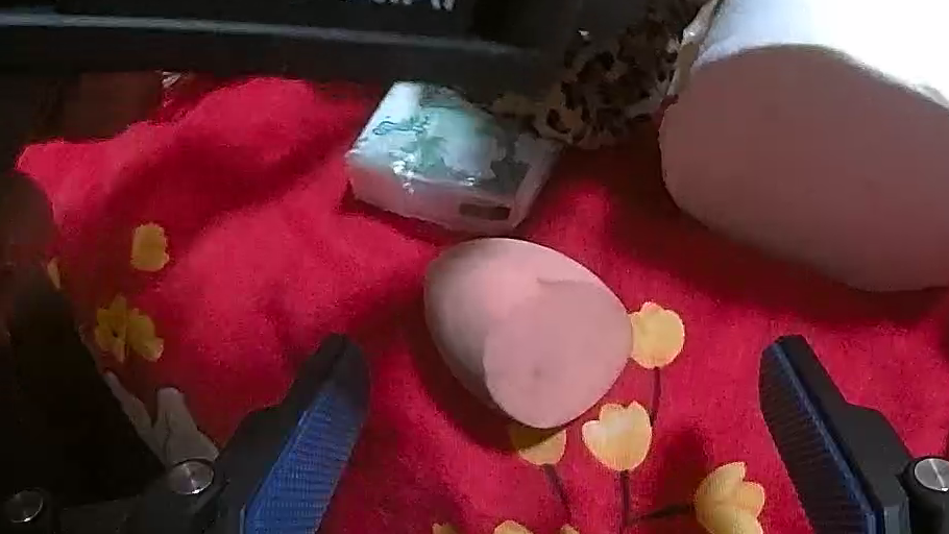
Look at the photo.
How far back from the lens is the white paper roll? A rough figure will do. 0.12 meters
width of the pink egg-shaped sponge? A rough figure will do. 0.05 meters
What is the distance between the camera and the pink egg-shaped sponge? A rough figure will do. 0.14 meters
